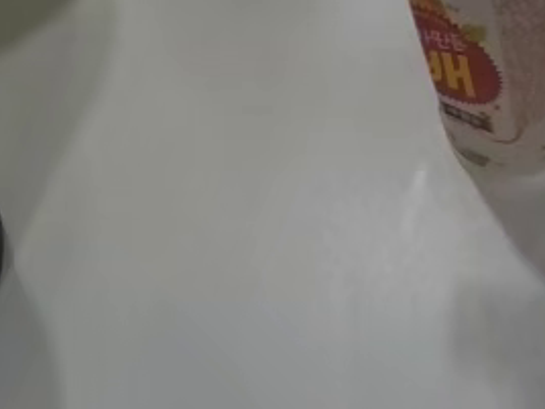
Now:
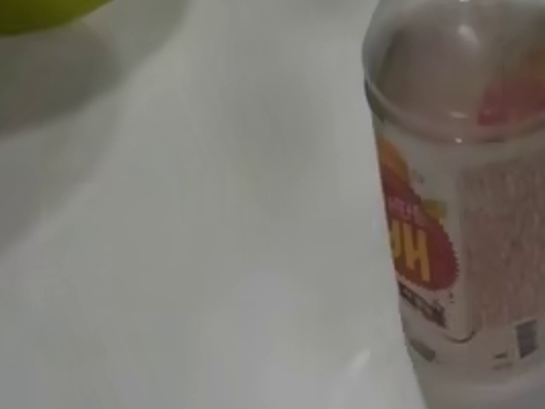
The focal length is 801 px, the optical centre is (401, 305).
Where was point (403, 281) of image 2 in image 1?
[447, 101]
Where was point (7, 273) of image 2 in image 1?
[71, 181]
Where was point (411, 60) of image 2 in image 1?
out of view
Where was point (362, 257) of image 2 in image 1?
[392, 81]
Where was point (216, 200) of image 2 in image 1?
[237, 60]
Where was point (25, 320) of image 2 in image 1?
[106, 219]
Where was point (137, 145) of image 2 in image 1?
[142, 24]
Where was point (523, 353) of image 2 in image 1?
out of view
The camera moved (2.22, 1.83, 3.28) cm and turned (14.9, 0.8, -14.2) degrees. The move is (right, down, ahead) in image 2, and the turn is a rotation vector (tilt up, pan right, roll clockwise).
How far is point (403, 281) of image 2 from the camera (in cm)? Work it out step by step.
In image 1: (447, 101)
Lens distortion: small
Without the rotation = (447, 101) rotated by (-14.9, -0.8, 14.2) degrees = (457, 327)
Disparity in x = 457 - 403 = 54 px
Pixels from centre = 457 - 401 = 56 px
Depth = (focal length * move right - pixels from centre * move ahead) / disparity = (801 * 2.22 - 56 * 3.28) / 54 = (1778.22 - 183.68) / 54 = 1594.54 / 54 = 29.5 cm
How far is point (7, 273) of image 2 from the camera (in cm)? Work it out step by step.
In image 1: (71, 181)
Lens distortion: small
Without the rotation = (71, 181) rotated by (-14.9, -0.8, 14.2) degrees = (79, 311)
Disparity in x = 79 - 7 = 72 px
Pixels from centre = 79 - 401 = -322 px
Depth = (focal length * move right - pixels from centre * move ahead) / disparity = (801 * 2.22 - (-322) * 3.28) / 72 = (1778.22 - (-1056.16)) / 72 = 2834.38 / 72 = 39.4 cm
